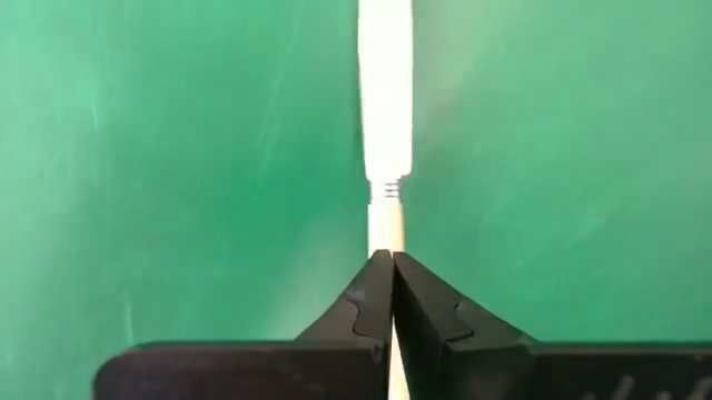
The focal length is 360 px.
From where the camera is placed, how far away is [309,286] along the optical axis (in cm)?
15.9

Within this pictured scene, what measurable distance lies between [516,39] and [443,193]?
6.7 centimetres

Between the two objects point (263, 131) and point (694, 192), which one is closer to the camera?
point (263, 131)

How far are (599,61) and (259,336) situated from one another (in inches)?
7.33

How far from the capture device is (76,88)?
0.432 feet

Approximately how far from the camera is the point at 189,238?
0.149m

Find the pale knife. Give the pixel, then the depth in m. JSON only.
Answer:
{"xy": [385, 100], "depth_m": 0.136}

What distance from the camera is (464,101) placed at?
145 mm

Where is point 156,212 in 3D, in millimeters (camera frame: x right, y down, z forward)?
(-82, 4, 145)

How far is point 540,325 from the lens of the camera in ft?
0.570

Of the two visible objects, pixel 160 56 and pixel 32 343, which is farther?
pixel 32 343

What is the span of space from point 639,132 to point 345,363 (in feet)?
0.580

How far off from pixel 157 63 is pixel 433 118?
0.350ft

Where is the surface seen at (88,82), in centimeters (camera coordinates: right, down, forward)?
(-10.0, -4.5, 13.2)

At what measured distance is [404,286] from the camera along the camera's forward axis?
0.282 ft

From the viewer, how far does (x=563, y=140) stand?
15.2cm

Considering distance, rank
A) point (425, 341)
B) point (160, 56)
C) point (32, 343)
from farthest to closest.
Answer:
point (32, 343) > point (160, 56) > point (425, 341)

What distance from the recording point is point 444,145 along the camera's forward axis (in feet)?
0.487
